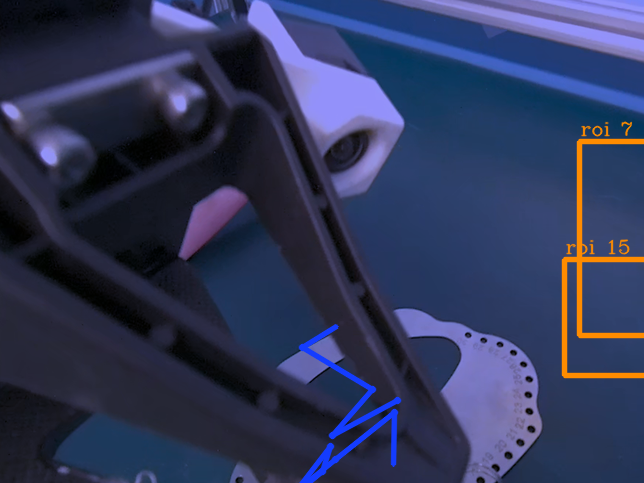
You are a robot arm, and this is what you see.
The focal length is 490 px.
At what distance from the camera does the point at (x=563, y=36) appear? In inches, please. Its depth is about 16.4 inches.
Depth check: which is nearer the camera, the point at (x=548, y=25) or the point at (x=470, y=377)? That would be the point at (x=470, y=377).
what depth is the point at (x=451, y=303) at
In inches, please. Approximately 12.1 inches.
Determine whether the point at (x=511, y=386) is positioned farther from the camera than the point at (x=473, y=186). nope
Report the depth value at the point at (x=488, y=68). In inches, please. That's 21.1 inches.
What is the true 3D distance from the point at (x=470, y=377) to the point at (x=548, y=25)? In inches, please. Looks like 12.4 inches.
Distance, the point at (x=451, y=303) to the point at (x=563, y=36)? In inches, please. Roughly 10.3 inches in a straight line.
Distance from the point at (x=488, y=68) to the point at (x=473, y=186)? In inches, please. Just about 8.1 inches.
